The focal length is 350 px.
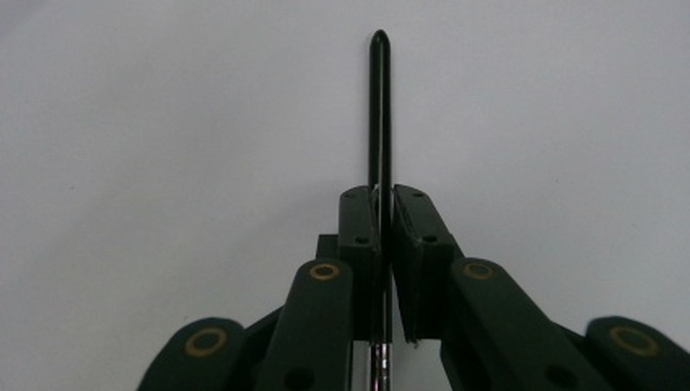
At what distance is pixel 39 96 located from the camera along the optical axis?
0.398 ft

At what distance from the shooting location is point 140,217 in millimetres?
113

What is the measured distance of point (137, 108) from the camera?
12.1 cm

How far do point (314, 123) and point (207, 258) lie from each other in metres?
0.06

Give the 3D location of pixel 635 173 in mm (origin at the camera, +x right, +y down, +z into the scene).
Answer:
(98, -7, 118)

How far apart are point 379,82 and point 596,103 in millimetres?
77

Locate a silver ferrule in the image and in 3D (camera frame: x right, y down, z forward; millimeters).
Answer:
(375, 367), at (8, 45, 93)

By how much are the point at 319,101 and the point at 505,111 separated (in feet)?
0.21

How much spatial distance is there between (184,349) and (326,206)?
70 millimetres

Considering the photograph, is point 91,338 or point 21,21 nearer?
point 91,338

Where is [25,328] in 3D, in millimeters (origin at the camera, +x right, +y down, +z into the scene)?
(-96, 40, 105)

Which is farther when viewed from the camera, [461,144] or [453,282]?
[461,144]

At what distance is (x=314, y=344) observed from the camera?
4.9cm

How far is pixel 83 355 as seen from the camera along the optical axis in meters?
0.10

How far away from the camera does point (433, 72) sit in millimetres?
125

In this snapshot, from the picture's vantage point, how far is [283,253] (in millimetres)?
111

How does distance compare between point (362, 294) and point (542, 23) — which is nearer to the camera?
point (362, 294)

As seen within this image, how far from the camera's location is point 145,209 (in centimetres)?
11.4
